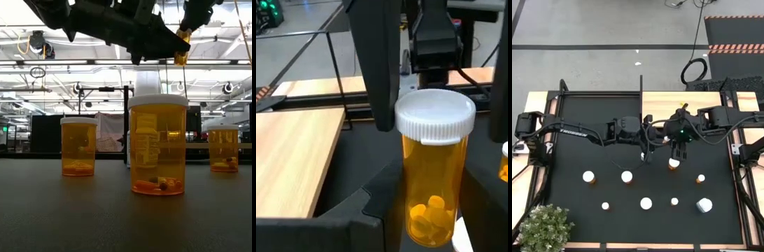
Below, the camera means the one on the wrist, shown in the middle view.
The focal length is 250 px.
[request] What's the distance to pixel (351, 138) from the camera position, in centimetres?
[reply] 44.4 cm.
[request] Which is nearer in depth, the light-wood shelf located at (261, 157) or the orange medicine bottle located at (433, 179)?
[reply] The orange medicine bottle.
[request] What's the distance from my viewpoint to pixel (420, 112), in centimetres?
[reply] 7.4 cm.
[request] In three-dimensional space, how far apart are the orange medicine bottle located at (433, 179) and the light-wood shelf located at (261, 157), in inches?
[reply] 13.6 in.
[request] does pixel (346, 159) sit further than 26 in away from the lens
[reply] No.
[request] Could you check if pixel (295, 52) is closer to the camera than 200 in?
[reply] Yes.
